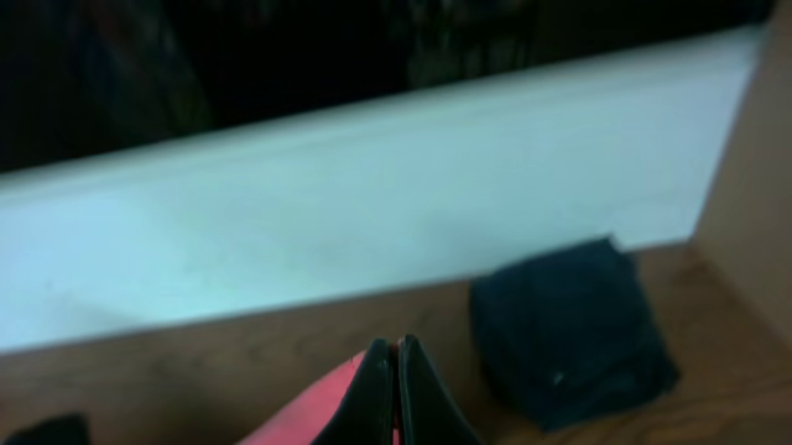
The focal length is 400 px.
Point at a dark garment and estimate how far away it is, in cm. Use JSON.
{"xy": [578, 365], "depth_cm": 54.8}
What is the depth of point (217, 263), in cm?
76.5
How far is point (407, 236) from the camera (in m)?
0.745
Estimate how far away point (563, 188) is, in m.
0.695
